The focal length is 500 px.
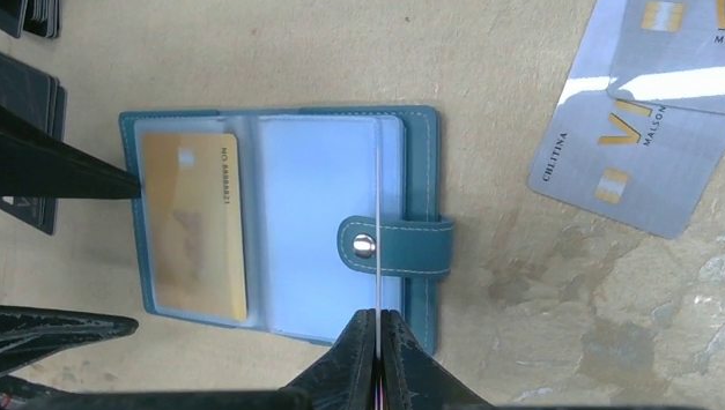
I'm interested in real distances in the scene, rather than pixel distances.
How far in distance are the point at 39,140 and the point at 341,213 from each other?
0.129 meters

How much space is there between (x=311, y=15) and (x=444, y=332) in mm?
140

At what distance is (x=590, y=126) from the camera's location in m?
0.171

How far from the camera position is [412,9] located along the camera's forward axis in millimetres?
192

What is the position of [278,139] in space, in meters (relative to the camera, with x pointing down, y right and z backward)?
(-0.027, -0.034, -0.211)

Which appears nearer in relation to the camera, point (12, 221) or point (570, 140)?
point (570, 140)

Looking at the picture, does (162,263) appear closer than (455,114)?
No

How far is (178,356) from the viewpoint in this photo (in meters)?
0.269

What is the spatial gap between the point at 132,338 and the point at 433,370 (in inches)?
9.46

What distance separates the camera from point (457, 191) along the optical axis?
195mm

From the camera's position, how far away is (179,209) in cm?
23.7

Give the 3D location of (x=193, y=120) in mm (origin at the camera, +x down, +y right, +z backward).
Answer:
(-37, -74, -229)

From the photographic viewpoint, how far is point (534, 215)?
184 millimetres

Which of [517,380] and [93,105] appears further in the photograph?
[93,105]

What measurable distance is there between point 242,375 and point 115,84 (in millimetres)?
158

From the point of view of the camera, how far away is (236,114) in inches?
8.88

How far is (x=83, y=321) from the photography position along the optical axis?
0.197 meters

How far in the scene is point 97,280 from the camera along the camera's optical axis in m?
0.285

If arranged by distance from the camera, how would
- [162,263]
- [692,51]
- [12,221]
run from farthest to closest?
[12,221], [162,263], [692,51]

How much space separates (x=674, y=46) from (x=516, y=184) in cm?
6.6

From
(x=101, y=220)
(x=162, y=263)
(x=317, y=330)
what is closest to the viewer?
(x=317, y=330)

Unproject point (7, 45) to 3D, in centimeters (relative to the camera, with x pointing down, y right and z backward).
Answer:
(-8.5, -19.0, -28.2)

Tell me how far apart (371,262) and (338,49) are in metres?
0.087
